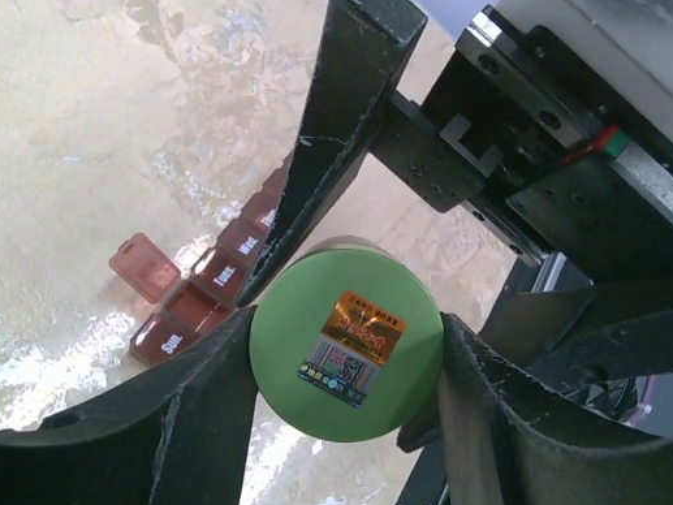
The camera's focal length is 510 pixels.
further back: the point at [669, 397] or the point at [44, 436] - the point at [669, 397]
camera-to-point at [151, 419] distance - 3.1 inches
direct distance the point at [151, 419]–the point at [44, 436] - 0.6 inches
